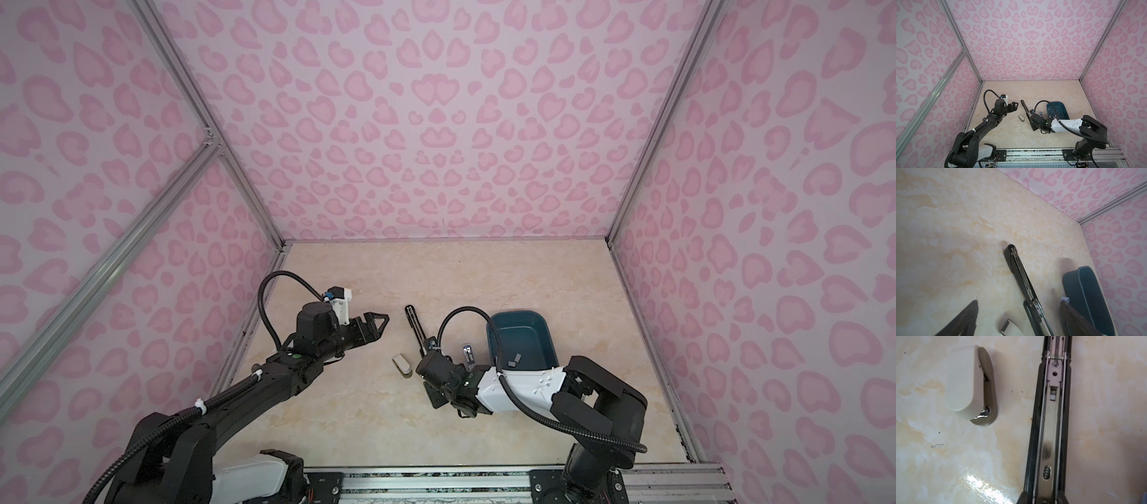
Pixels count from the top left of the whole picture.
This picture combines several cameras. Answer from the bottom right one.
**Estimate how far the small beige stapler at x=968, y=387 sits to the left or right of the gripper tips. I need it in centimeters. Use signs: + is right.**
-5.2

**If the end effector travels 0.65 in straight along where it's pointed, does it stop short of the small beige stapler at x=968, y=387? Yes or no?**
Yes.

